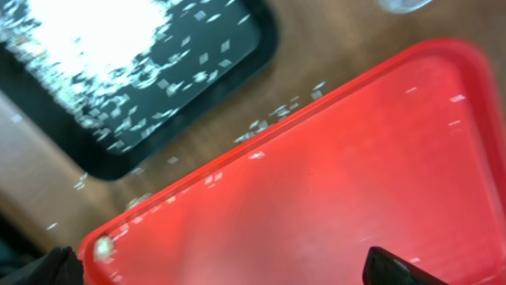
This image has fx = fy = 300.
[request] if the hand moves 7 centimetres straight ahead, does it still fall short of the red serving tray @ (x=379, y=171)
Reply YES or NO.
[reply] YES
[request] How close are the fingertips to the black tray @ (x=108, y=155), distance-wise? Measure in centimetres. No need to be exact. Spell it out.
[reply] twenty centimetres
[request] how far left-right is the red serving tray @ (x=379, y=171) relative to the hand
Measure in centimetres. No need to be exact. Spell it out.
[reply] right by fifteen centimetres
